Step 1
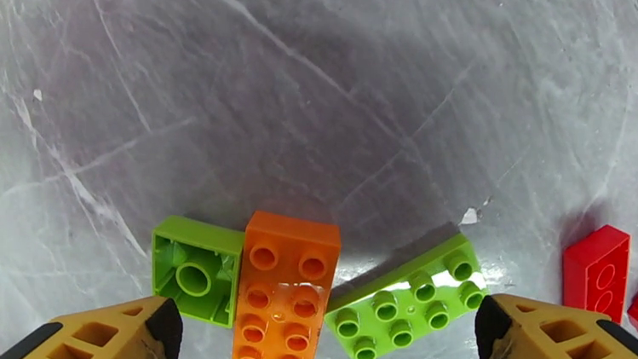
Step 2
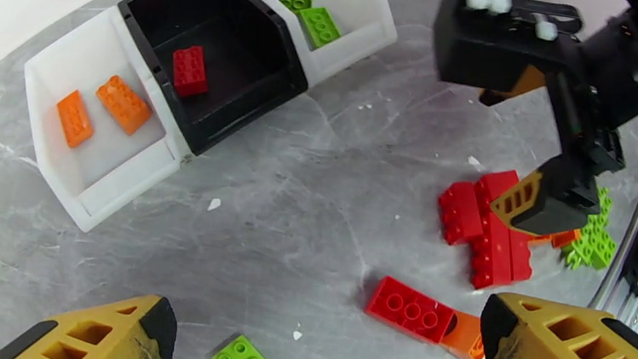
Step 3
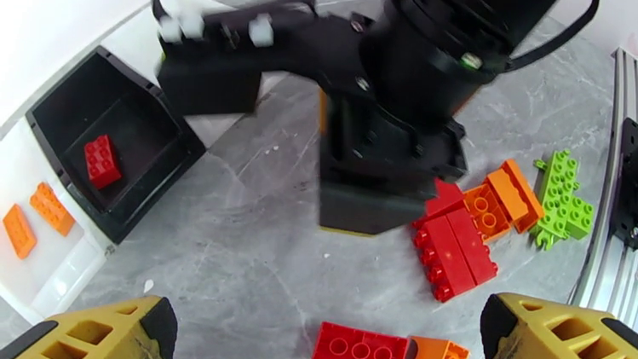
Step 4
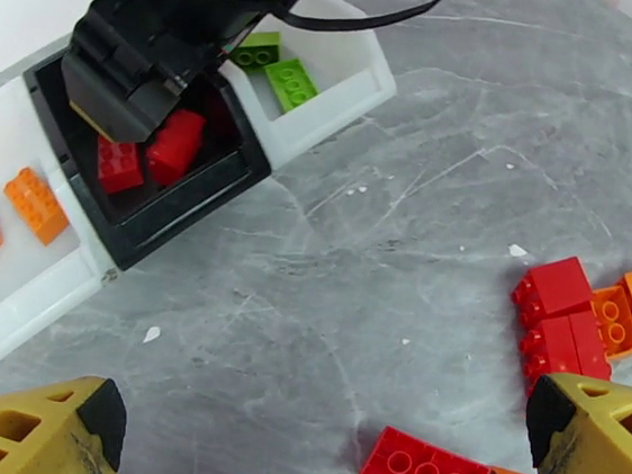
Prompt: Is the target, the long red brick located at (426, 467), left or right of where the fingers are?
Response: right

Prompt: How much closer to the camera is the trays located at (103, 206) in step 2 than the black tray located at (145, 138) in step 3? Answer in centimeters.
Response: 10.0 centimetres

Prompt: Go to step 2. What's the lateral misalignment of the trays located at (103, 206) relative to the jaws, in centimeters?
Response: 18.5 centimetres to the left

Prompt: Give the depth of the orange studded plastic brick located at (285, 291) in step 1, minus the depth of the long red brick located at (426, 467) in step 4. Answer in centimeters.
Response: -9.1 centimetres

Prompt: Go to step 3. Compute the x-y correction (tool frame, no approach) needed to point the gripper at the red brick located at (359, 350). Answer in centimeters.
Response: 1.9 centimetres to the right, then 14.4 centimetres down

